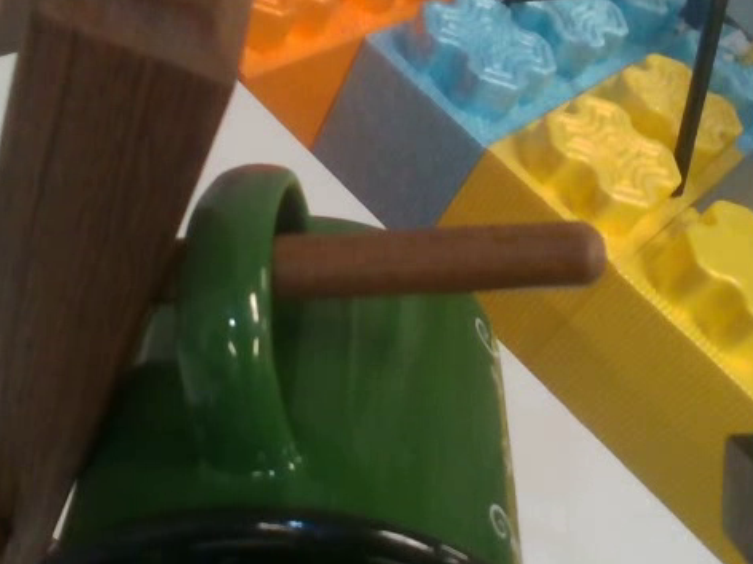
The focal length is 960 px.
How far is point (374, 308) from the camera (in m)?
0.16
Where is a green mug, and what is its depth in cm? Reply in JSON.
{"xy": [372, 426], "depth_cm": 14.2}
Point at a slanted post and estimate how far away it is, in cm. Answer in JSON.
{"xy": [93, 249], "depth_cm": 12.0}
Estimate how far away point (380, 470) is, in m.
0.14
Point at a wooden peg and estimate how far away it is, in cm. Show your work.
Pixel: (444, 258)
Endpoints: (274, 267), (606, 253)
Size in the image = √((606 - 274)² + (267 - 253)²) = 332 px
Actual size ≈ 4.4 cm
Distance from the camera = focal length × actual size / size in the image = 960 × 4.4 / 332 = 12.7 cm
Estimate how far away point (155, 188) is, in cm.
11.3
